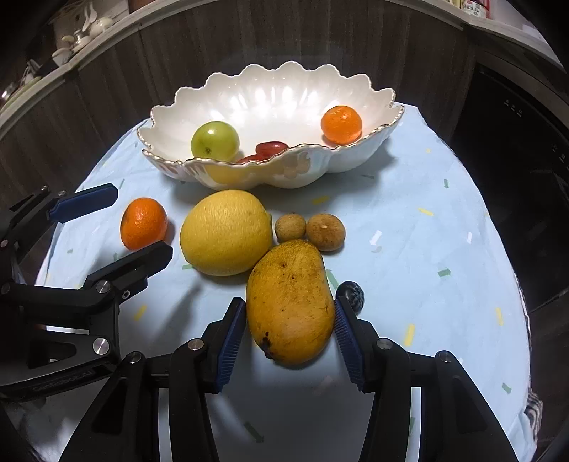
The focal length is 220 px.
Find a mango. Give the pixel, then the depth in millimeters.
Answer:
[290,302], 99 millimeters

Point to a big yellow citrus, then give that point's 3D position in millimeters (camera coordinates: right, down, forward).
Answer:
[225, 233], at (-33, -7, 112)

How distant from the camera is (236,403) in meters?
0.101

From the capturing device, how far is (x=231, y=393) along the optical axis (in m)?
0.105

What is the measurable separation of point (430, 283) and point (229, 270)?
13.8cm

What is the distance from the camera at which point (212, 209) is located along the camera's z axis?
0.388ft

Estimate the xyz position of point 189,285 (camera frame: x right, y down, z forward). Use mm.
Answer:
(-70, 28, 144)

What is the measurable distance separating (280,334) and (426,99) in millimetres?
753

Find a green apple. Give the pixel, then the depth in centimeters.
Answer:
[215, 140], 17.4 centimeters

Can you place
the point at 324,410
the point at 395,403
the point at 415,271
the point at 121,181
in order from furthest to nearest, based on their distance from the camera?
1. the point at 121,181
2. the point at 415,271
3. the point at 324,410
4. the point at 395,403

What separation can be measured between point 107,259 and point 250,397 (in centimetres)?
17.7

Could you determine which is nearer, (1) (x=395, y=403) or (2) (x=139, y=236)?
(1) (x=395, y=403)

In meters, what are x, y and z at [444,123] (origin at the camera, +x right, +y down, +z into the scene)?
(0.527, -0.411, 0.509)

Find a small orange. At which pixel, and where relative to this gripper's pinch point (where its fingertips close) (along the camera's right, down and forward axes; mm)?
(341, 124), offset (53, -159, 64)

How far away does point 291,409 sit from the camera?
9.9 cm

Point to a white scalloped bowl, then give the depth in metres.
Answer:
(355, 156), 0.147 metres

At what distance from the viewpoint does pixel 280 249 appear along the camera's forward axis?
0.412 feet

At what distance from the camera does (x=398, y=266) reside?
0.143 m

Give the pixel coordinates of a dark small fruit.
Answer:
(351, 295)

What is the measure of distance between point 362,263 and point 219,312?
0.335 feet

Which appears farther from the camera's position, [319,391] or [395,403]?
[319,391]

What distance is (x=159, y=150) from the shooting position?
0.172 m

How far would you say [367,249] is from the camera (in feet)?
0.501
